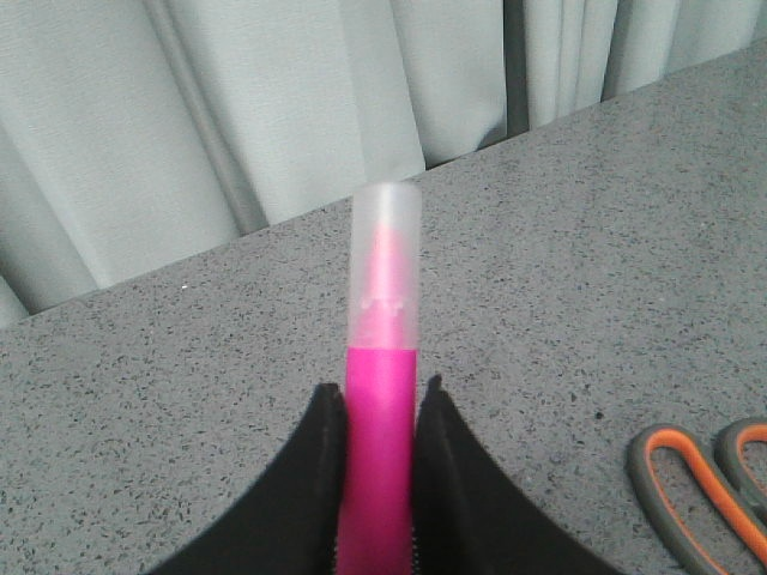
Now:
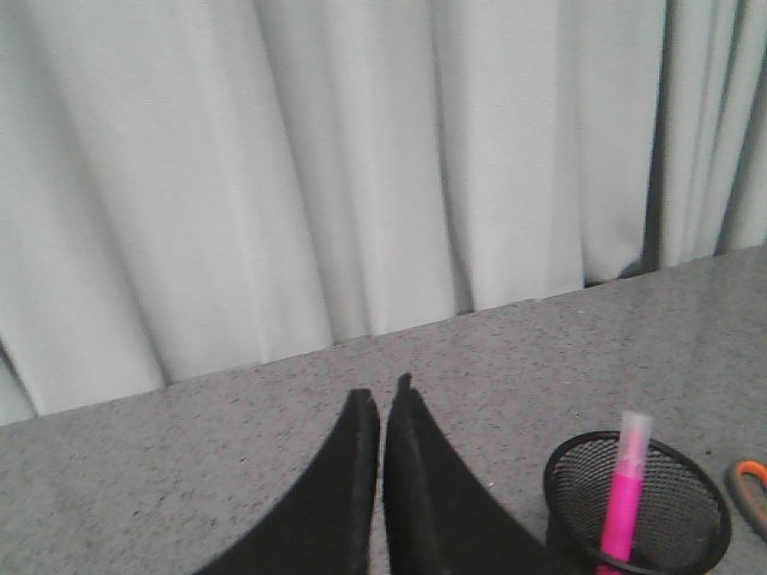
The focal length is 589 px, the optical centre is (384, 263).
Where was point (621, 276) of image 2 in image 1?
[478, 148]
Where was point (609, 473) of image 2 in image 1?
out of view
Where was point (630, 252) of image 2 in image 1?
[489, 113]
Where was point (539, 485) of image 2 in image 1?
hidden
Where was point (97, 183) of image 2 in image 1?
out of view
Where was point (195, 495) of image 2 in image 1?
out of view
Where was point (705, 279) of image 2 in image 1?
[587, 136]
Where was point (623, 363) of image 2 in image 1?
[473, 279]
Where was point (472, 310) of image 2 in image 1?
[263, 227]
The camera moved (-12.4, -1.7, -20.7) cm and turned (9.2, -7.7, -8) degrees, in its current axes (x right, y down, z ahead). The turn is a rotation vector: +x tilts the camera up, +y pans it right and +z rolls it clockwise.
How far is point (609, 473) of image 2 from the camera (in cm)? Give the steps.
Same point in image 1: out of view, so can't triangulate
Depth ≈ 33.8 cm
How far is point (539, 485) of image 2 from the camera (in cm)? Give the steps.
Same point in image 1: hidden, so can't triangulate
Depth ≈ 42.8 cm
